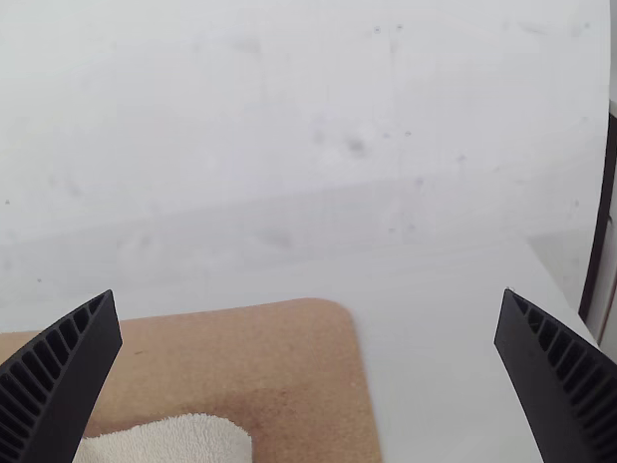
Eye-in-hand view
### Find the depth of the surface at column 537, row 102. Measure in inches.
It's about 28.4 inches away.

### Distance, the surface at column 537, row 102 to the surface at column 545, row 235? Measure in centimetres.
Roughly 23.6 centimetres in a straight line.

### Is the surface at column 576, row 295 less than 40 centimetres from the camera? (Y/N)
N

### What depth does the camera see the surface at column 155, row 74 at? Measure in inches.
Somewhere near 26.7 inches.

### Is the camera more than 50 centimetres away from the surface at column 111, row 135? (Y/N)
Y

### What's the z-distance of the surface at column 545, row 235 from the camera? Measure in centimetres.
Maybe 83.8 centimetres.

